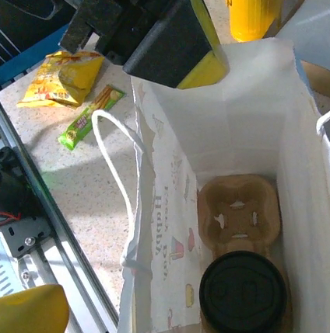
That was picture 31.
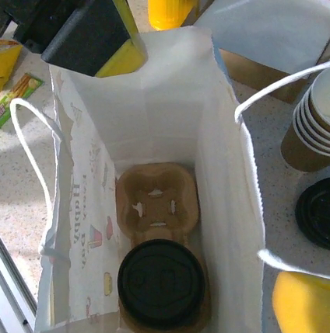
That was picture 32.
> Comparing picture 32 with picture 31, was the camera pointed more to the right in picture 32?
yes
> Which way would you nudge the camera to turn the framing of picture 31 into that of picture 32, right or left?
right
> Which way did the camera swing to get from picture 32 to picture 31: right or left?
left
